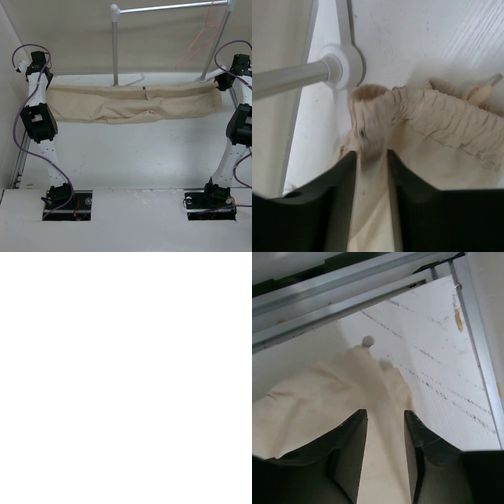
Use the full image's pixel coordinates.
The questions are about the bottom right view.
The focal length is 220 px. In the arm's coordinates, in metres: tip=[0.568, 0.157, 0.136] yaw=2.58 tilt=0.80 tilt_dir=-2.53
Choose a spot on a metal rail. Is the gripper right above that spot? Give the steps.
Metal rail: pixel (328, 286)
Going straight down, the gripper lands at: (356, 390)
Error right in the picture: about -0.024 m
Error up in the picture: about 0.113 m
Picture right, in the arm's axes = (cos(yaw), sin(yaw)) = (cos(2.58), sin(2.58)) = (-0.846, 0.533)
Picture up, in the arm's axes = (-sin(yaw), cos(yaw)) = (-0.533, -0.846)
Move = error right * picture right + error up * picture up = -0.024 * (-0.846, 0.533) + 0.113 * (-0.533, -0.846) = (-0.040, -0.108) m
New position = tip + move = (0.568, 0.157) + (-0.040, -0.108) = (0.528, 0.049) m
Length of the move = sqrt((-0.040)^2 + (-0.108)^2) = 0.115 m
Lined up (within 0.02 m)? 0.115 >= 0.02, so no
